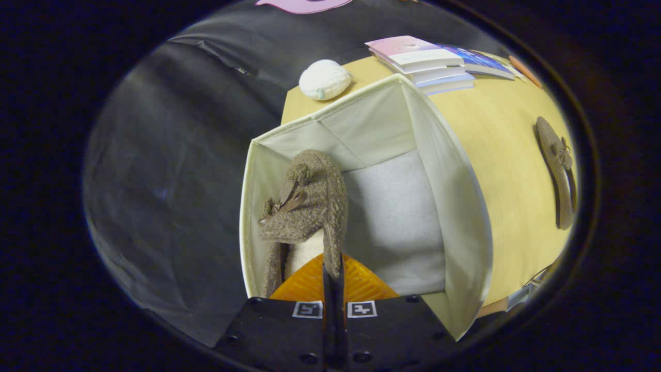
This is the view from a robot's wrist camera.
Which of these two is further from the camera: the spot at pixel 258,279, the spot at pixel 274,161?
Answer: the spot at pixel 274,161
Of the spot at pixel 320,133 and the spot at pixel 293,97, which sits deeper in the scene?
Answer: the spot at pixel 293,97
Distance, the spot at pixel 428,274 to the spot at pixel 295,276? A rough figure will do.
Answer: 18 cm
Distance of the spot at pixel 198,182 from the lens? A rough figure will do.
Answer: 33 cm
